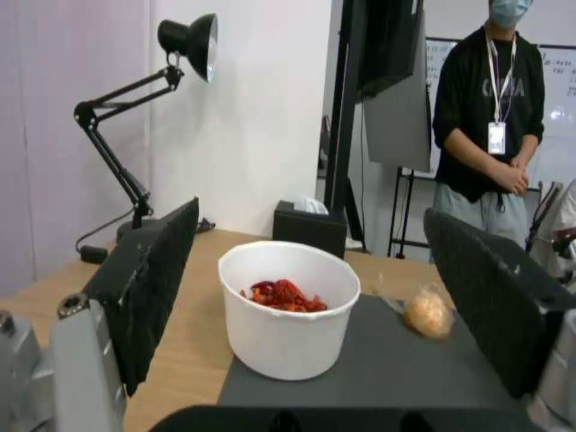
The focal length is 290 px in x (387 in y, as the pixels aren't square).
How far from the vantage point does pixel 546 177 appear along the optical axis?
2777 mm

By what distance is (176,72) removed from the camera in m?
0.73

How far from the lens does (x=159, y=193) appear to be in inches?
37.45

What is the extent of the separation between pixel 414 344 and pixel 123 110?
2.575ft

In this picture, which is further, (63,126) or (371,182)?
(371,182)

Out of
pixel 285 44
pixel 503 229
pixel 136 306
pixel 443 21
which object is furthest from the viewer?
pixel 443 21

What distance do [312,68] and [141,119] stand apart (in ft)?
1.74

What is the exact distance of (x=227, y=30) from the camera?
851mm

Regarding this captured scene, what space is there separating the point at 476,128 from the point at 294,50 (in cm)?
107.3

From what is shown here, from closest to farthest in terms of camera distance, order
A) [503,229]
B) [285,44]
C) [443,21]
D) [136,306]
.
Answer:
[136,306], [285,44], [503,229], [443,21]

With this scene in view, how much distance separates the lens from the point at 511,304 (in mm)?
85

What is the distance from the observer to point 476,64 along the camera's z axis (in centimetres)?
140.1

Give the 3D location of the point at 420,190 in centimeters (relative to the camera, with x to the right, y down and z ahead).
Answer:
(130.0, -17.0, 284.6)

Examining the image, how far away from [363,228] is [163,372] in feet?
9.07

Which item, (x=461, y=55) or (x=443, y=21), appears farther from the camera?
(x=443, y=21)

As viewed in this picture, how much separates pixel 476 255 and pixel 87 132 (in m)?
0.89

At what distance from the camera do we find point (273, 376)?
0.41 m

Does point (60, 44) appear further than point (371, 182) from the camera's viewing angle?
No

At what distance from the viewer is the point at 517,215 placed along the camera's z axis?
142.7cm

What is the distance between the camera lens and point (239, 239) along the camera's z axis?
880 millimetres

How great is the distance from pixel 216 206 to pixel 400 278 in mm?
571

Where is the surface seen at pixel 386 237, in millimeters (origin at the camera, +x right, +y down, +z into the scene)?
(1011, 181, 2986)

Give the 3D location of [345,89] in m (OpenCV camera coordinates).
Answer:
(0.189, -0.307, 0.963)
